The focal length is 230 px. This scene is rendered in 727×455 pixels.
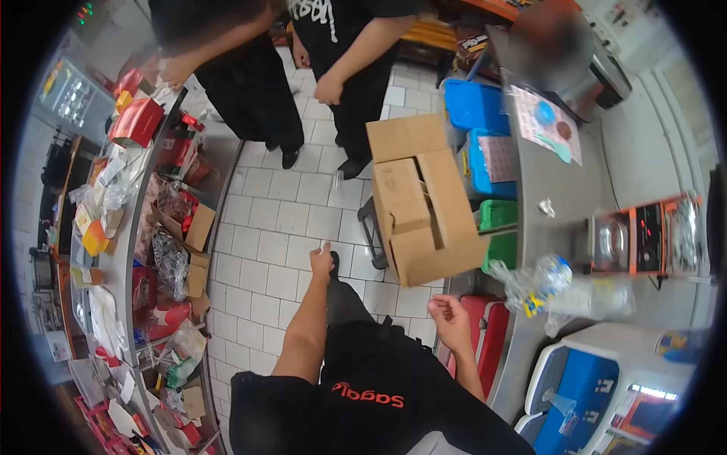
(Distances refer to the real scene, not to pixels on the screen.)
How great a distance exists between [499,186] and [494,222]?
18.8 cm

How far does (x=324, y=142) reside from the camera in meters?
1.477

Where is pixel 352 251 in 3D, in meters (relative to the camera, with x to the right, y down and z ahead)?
(-0.102, 0.172, 1.378)

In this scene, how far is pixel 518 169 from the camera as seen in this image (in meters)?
0.609

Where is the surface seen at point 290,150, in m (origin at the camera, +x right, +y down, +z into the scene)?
(-0.488, -0.447, 1.342)

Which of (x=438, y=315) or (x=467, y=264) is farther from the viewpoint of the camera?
(x=467, y=264)

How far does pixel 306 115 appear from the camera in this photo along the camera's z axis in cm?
149.8

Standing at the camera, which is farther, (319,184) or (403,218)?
(319,184)

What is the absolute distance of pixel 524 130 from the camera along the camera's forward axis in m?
0.620

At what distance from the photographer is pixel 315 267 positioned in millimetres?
630

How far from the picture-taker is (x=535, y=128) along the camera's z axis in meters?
0.630

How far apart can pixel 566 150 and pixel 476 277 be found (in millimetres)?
855

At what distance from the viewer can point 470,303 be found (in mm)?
1080

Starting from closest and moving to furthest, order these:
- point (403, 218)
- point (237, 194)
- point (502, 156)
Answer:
point (403, 218), point (502, 156), point (237, 194)

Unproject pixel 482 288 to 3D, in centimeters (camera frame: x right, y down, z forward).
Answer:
(63.1, 36.7, 116.0)

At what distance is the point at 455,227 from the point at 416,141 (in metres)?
0.291

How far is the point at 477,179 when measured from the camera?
3.304ft

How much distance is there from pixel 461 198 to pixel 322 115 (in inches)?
47.98

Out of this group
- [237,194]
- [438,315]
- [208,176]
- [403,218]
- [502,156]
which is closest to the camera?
[438,315]

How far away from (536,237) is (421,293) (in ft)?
2.878

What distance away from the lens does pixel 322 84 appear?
0.594 meters

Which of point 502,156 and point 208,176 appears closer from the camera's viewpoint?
point 502,156

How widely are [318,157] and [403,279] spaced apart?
108.7 centimetres
